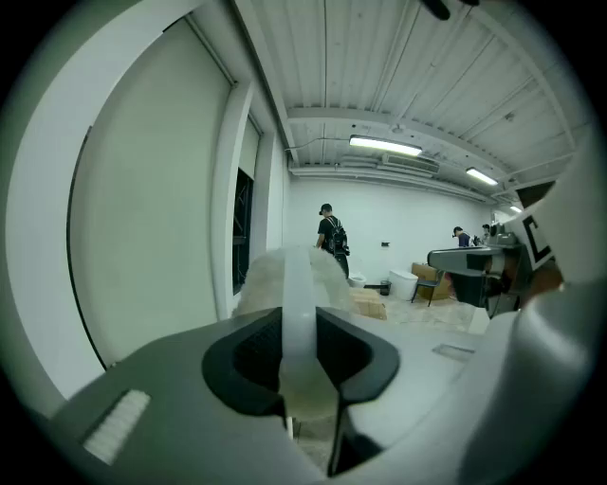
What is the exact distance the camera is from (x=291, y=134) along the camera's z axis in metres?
1.898

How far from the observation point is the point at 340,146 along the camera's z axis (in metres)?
2.395

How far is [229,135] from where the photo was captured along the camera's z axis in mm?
873

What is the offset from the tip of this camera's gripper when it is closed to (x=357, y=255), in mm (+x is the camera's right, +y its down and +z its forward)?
(1247, 269, 2959)

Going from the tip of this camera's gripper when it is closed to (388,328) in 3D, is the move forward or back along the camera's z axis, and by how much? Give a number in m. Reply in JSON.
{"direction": "back", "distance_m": 0.049}

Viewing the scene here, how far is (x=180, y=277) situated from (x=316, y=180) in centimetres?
307.3

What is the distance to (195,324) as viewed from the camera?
78.9 cm

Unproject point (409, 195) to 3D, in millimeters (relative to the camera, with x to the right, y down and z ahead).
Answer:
(2676, -1124, 2963)

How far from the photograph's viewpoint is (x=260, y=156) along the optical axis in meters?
1.709

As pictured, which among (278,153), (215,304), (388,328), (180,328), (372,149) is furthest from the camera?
(372,149)

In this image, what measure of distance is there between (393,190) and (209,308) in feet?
13.018

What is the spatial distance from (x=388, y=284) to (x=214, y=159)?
3.513m

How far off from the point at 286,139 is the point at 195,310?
2.698 m

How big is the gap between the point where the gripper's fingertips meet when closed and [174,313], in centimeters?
99.4

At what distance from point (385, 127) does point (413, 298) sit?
300.2 cm

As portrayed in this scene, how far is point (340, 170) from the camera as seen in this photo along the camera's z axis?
2654 millimetres

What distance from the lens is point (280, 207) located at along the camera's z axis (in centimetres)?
232.6

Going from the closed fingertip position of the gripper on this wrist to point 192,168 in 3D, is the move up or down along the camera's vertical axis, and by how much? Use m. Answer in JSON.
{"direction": "up", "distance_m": 0.523}

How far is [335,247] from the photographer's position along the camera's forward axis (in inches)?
85.68

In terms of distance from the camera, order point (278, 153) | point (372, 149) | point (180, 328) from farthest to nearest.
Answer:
point (372, 149) → point (278, 153) → point (180, 328)

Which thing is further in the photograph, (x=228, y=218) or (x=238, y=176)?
(x=238, y=176)

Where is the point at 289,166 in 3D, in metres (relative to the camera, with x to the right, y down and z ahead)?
(-0.229, -1.536, 2.738)

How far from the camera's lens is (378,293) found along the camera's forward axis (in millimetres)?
2797

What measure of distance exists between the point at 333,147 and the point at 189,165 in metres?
2.563

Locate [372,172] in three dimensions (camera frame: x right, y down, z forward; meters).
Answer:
(1.465, -1.403, 2.605)

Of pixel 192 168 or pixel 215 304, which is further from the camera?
pixel 215 304

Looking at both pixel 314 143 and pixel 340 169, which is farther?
pixel 340 169
